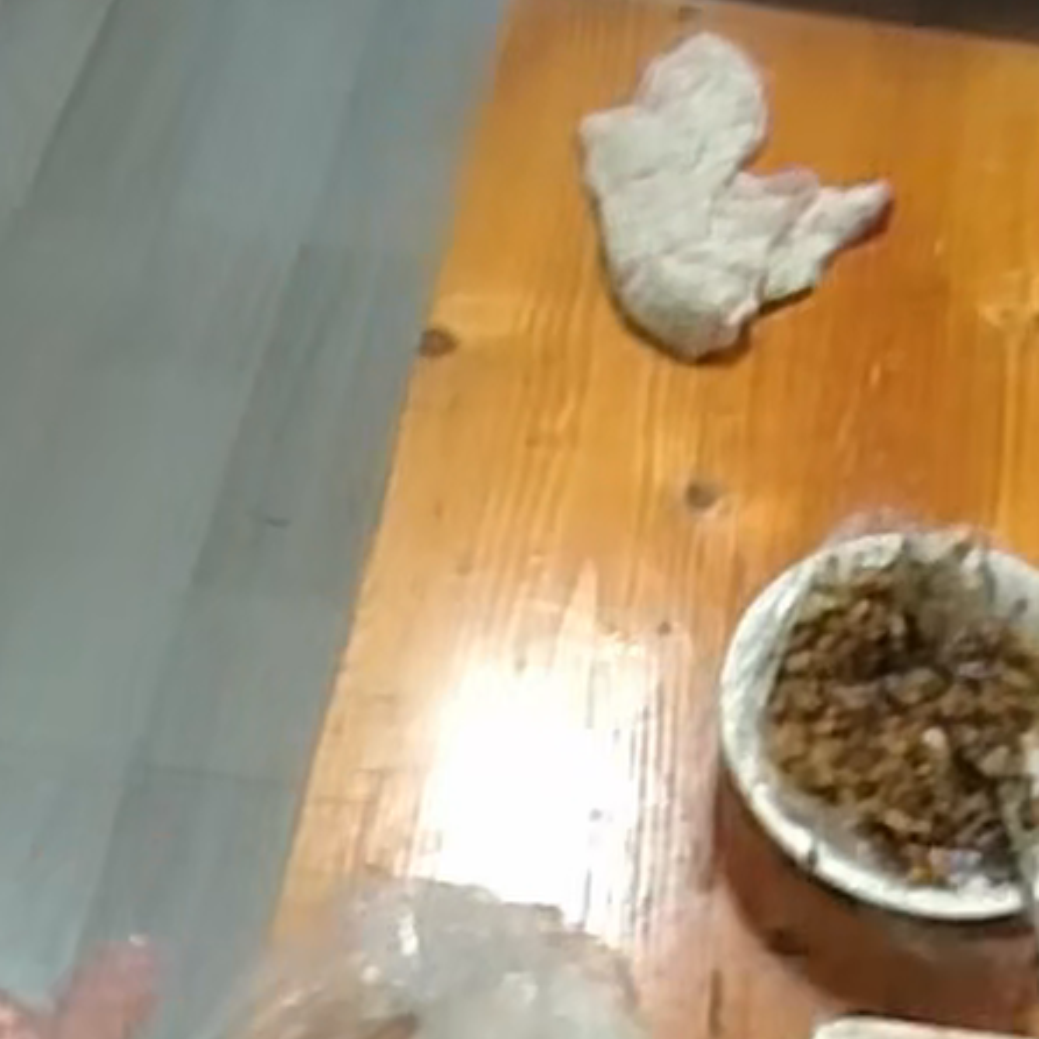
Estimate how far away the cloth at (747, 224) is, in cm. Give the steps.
Edges: (688, 360), (882, 180)
Real size ≈ 14.0 cm
Size in pixels = √((882 − 688)² + (360 − 180)²) = 265 px
Focal length ≈ 1860 px
Distance = focal length × real size / size in pixels = 1860 × 14.0 / 265 = 98.3 cm
